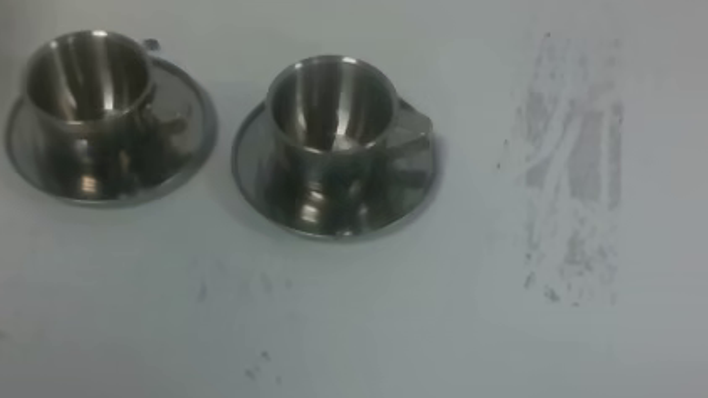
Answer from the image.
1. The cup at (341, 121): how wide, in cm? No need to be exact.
6
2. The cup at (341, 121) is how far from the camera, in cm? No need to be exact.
45
